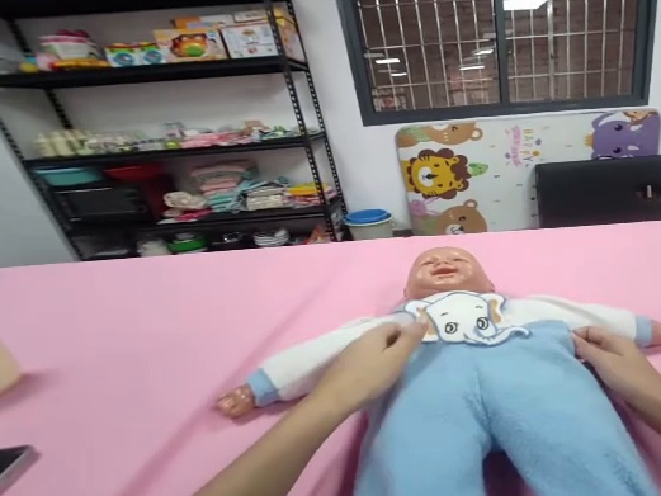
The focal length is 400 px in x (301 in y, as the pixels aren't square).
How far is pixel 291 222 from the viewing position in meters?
2.543

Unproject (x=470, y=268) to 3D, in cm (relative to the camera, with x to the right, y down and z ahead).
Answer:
(16.6, 3.5, 47.0)

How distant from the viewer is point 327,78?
7.697 feet

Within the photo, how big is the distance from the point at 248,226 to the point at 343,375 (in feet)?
7.952

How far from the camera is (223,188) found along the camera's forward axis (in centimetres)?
264.0

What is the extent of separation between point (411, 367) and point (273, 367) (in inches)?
6.83

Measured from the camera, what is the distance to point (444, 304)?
0.430 metres

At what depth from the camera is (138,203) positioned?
2799mm

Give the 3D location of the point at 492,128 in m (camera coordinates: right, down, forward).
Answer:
(0.870, -0.879, 2.037)

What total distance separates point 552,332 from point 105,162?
114.74 inches

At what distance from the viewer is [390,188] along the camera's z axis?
7.722 feet

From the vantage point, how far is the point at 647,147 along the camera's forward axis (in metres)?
2.083

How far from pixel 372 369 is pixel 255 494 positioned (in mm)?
112

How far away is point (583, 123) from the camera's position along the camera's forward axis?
1996 millimetres

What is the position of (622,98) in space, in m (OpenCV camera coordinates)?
(1.704, -1.186, 1.948)

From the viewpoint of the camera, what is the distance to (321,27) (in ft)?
6.811
